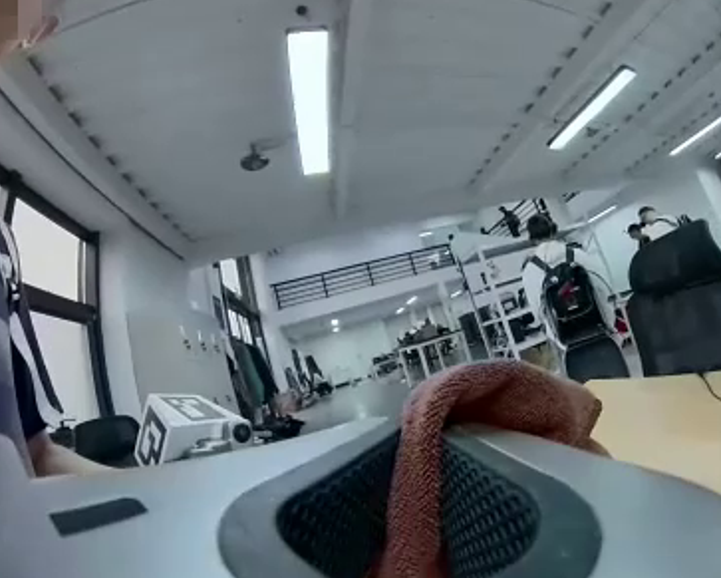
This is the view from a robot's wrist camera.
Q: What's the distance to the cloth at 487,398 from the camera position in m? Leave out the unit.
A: 0.10
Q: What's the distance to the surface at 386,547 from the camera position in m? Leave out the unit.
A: 0.09
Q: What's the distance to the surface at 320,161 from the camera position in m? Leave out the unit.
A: 2.41
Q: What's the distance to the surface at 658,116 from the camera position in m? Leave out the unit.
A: 2.64
